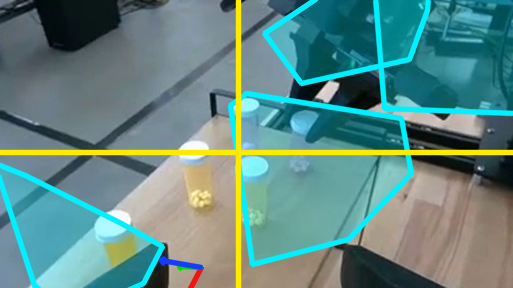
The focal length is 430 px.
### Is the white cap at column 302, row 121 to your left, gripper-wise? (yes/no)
no

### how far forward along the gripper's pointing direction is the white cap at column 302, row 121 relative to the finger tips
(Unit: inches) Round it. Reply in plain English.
In the pointing direction, the distance still to close between the jaws and the white cap at column 302, row 121 is 12 in.

